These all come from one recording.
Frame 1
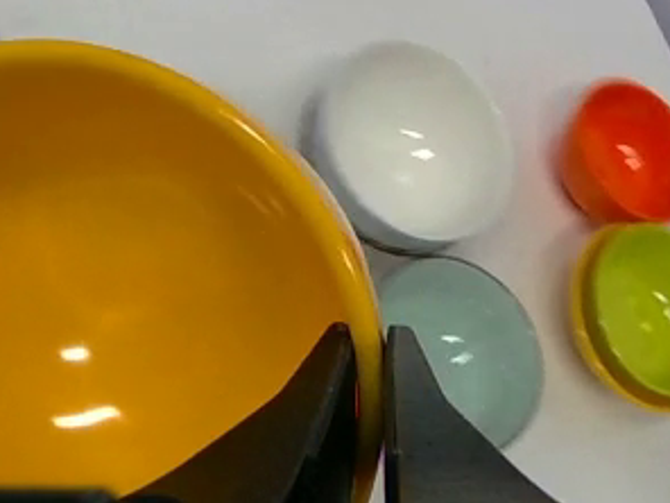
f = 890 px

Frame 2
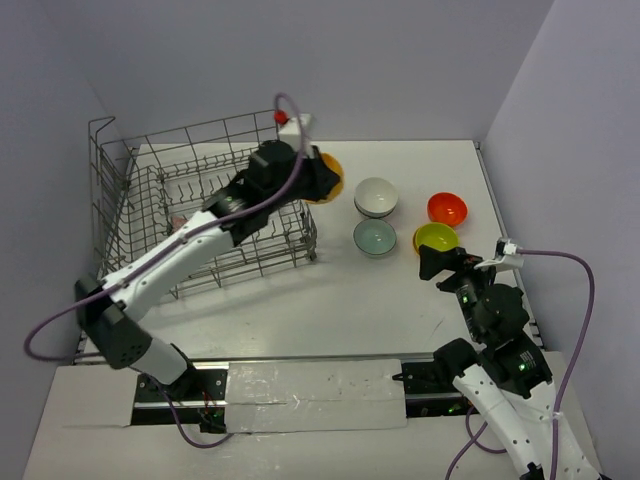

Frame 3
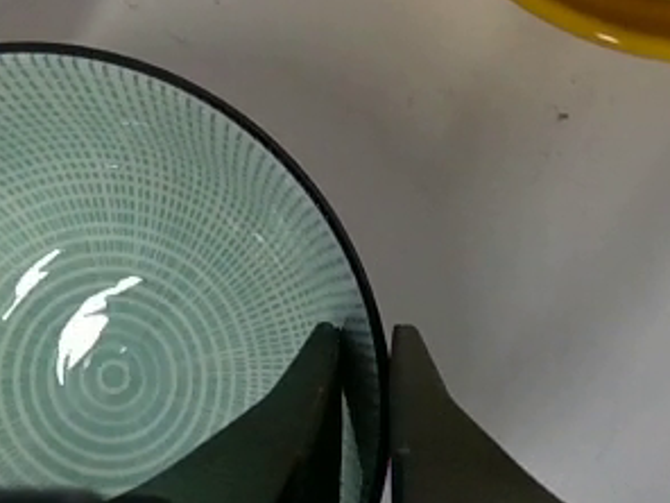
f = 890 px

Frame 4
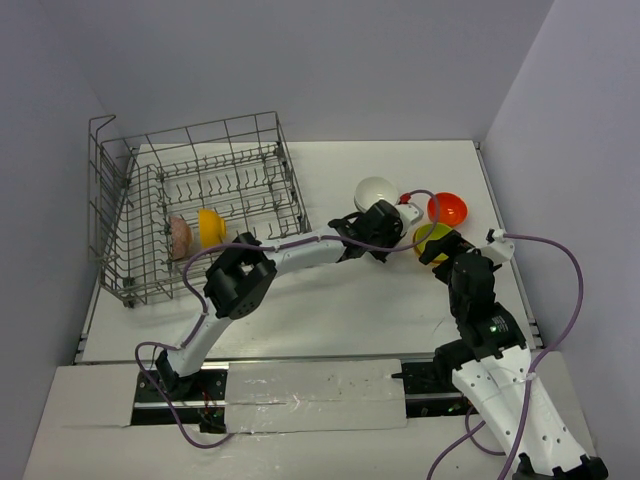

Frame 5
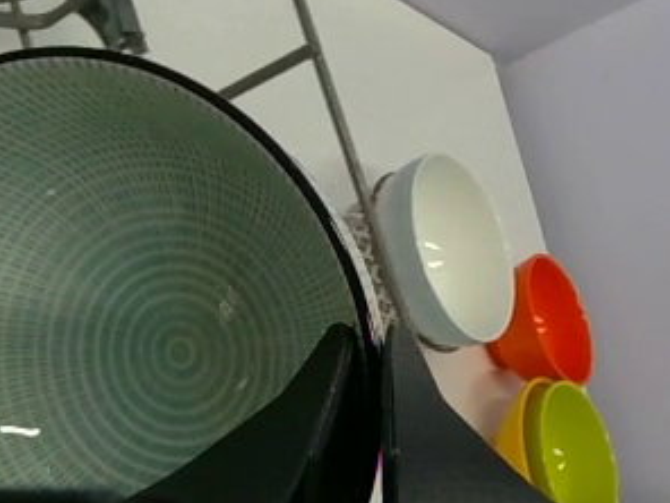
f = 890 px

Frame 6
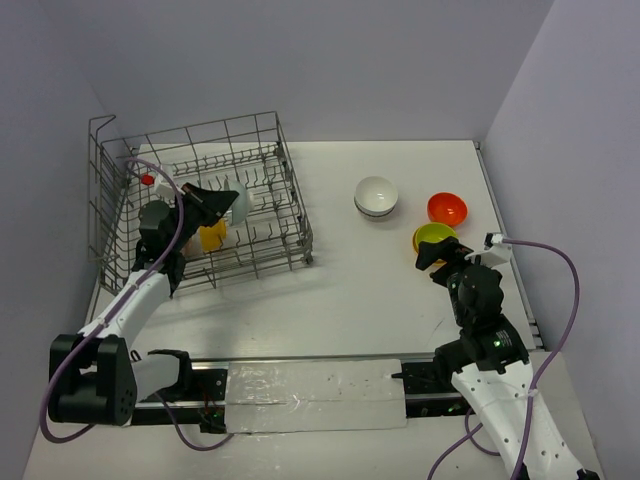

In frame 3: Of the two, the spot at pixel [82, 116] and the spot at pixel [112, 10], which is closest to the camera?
spot at pixel [82, 116]
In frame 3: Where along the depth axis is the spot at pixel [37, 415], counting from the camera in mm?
175
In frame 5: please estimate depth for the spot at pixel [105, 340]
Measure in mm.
184
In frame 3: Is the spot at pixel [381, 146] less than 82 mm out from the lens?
No
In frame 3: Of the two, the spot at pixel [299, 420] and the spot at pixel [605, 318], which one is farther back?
spot at pixel [605, 318]
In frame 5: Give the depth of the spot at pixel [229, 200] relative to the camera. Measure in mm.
167
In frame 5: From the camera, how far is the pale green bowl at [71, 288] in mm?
182
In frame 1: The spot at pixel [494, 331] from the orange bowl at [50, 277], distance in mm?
366
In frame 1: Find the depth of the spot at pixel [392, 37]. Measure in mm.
619
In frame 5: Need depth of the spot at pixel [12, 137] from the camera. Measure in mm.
167
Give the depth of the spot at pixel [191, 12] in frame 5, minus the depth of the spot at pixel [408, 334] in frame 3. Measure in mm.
401
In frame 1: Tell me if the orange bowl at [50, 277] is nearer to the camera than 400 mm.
Yes
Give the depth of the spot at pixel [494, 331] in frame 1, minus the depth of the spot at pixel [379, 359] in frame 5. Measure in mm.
376
